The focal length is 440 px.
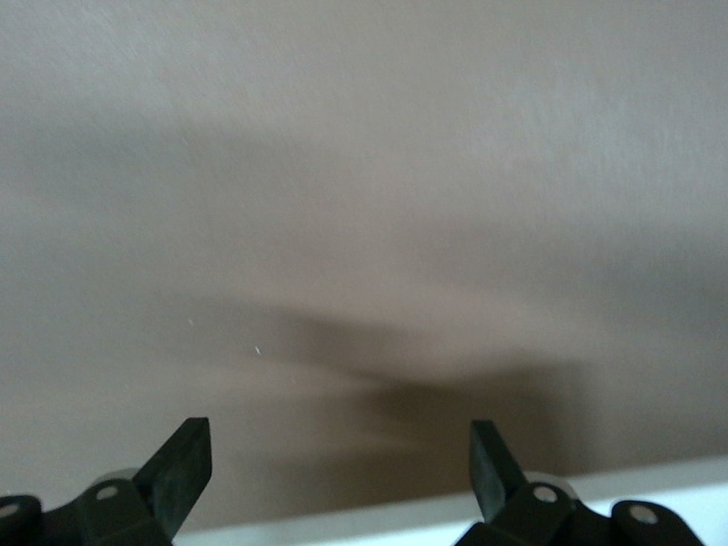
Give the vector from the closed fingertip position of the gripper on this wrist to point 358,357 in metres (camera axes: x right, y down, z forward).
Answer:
(0.006, -0.022, 0.057)

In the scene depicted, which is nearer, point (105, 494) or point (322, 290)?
point (105, 494)

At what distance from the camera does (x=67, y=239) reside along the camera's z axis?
20.9cm

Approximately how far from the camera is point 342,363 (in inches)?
8.74

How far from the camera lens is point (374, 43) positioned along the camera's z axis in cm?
18.2

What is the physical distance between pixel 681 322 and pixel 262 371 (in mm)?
208

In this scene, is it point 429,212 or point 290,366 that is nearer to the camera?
point 429,212

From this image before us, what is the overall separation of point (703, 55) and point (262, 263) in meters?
0.21

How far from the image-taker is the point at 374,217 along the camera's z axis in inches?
7.93

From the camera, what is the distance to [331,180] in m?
0.20

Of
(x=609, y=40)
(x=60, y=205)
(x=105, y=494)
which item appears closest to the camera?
(x=105, y=494)

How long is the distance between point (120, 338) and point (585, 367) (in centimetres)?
23.5

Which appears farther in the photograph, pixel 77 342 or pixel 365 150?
pixel 77 342

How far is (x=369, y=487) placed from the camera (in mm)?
243

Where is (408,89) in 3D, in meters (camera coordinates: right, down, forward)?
(0.018, -0.080, 0.186)

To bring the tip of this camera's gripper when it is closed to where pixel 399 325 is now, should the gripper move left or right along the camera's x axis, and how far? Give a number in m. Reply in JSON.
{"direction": "right", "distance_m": 0.026}

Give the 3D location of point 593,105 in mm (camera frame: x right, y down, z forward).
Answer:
(96, -73, 185)

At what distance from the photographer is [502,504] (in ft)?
0.37

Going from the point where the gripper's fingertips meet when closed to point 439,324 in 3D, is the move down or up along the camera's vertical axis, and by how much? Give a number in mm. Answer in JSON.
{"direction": "up", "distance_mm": 39}

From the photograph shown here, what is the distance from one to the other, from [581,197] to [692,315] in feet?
0.27

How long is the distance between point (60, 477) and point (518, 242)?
0.28 m

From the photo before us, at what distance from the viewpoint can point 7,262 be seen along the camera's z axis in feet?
0.70

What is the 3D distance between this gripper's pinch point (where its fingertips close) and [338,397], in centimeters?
6.3

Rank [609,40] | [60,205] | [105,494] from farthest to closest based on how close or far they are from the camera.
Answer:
[60,205] > [609,40] > [105,494]

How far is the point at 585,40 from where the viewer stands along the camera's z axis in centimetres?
17.9

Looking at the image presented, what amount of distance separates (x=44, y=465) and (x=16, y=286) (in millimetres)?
106

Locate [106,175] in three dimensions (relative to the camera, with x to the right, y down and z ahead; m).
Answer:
(-0.120, -0.047, 0.200)
